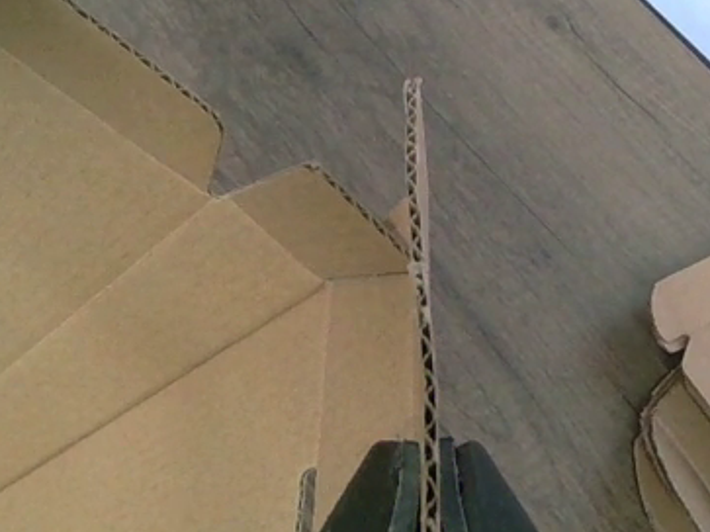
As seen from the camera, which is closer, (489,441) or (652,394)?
(489,441)

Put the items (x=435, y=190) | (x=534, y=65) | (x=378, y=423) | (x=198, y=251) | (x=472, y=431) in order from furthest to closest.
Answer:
1. (x=534, y=65)
2. (x=435, y=190)
3. (x=472, y=431)
4. (x=198, y=251)
5. (x=378, y=423)

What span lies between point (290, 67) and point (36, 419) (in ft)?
0.86

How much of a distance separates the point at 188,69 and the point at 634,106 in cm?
28.5

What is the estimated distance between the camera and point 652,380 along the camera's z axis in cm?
38.4

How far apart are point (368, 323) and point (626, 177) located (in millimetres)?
359

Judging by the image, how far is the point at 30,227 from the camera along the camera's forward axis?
161 mm

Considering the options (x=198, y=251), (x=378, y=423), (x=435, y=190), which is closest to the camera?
(x=378, y=423)

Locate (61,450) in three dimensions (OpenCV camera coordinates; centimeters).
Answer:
(-8.2, 5.2, 22.6)

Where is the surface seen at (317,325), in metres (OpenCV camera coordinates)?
(-0.007, 0.012, 0.154)

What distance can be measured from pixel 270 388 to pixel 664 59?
465 millimetres

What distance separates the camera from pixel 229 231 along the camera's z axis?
0.15 m

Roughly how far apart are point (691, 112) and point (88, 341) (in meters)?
0.45

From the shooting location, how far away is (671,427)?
1.171 ft

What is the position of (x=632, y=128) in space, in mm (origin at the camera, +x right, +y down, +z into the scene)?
(179, -89, 475)

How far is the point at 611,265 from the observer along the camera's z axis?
16.33 inches

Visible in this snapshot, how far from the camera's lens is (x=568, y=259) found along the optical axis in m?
0.41

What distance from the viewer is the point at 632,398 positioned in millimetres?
376

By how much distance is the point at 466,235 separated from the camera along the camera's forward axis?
15.71 inches

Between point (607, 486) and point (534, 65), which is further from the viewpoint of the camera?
point (534, 65)

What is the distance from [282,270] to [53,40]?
0.06 m

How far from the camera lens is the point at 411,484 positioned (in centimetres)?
8.1

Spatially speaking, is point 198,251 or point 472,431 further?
point 472,431
